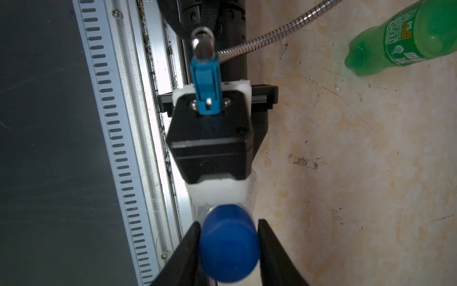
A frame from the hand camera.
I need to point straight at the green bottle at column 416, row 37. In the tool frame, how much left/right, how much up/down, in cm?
right: 19.5 cm; up: 10.4 cm
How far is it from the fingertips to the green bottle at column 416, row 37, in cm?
about 25.9 cm
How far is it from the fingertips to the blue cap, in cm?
about 2.3 cm
